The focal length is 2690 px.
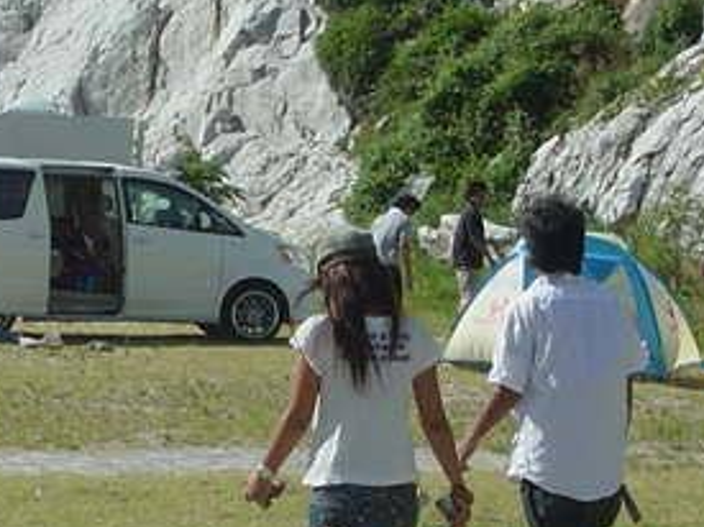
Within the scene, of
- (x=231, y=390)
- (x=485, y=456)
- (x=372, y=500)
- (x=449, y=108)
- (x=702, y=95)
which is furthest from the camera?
(x=449, y=108)

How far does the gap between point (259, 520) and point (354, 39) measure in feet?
113

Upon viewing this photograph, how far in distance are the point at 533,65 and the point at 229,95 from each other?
11.4 metres

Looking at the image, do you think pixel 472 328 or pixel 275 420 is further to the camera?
pixel 472 328

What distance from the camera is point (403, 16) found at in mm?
47874

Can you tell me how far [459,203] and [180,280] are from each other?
1185 centimetres

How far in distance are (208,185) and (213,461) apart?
30.1 meters

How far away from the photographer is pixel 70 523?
13.8 metres

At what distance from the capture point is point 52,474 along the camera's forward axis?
643 inches

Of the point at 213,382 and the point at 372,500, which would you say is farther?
the point at 213,382

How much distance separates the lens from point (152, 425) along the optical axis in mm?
19733

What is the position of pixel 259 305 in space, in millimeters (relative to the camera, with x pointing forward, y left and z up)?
(29272, 1005, -461)

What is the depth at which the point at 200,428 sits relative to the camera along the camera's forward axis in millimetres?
19596

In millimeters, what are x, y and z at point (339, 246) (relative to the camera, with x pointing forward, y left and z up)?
(8524, 41, 53)

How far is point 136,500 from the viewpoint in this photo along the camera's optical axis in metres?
14.9

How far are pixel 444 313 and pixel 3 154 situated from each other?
511 inches

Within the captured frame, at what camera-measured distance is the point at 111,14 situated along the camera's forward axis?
58.5 meters

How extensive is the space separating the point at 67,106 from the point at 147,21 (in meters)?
2.53

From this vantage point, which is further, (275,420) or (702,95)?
(702,95)

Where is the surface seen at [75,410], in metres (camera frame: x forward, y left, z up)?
(20.56, 2.12, -1.13)

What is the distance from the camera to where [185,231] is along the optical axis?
29113 millimetres

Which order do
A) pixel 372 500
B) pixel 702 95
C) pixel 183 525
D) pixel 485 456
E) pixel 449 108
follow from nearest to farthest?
pixel 372 500 < pixel 183 525 < pixel 485 456 < pixel 702 95 < pixel 449 108

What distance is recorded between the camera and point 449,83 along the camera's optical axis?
42.9 m
